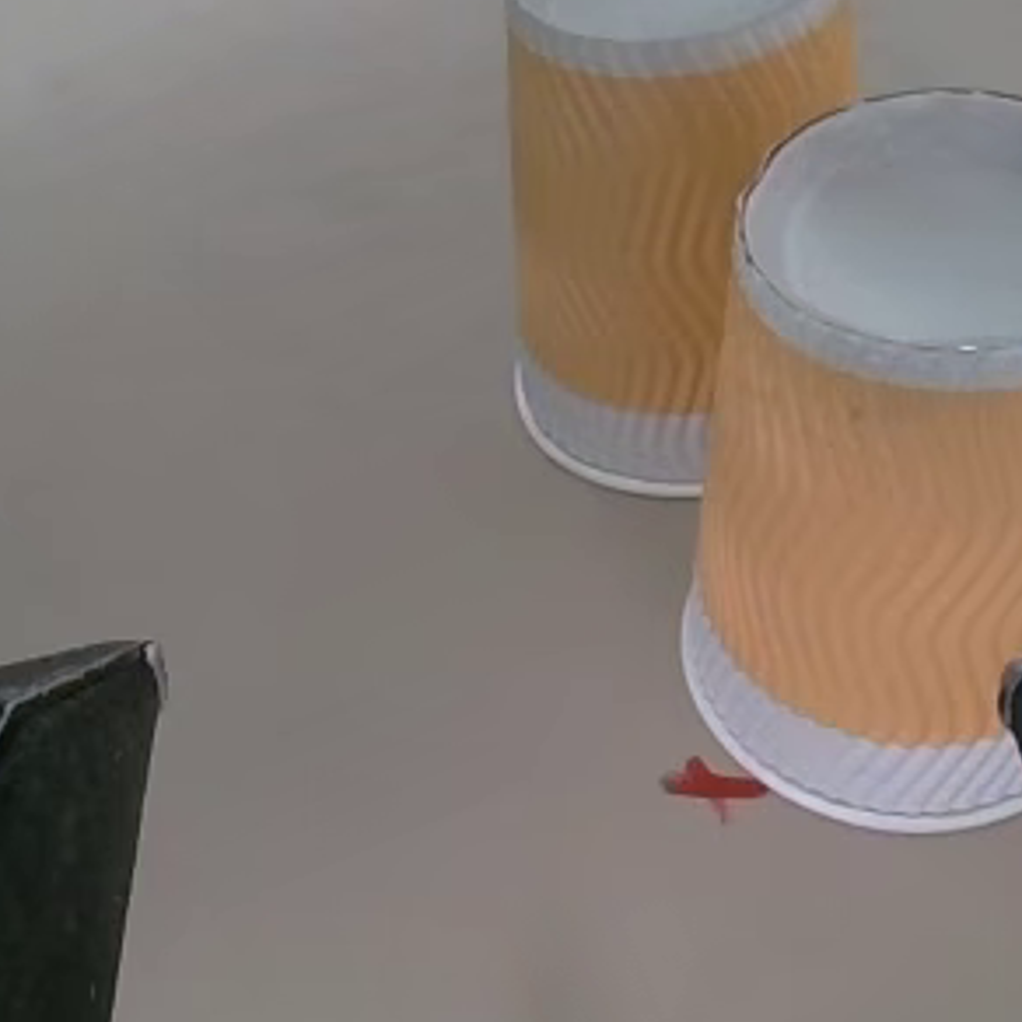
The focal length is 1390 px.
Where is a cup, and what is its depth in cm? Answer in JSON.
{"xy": [946, 362], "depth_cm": 15.8}
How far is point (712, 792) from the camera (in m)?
0.223
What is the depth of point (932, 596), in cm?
18.0
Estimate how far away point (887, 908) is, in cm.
20.7
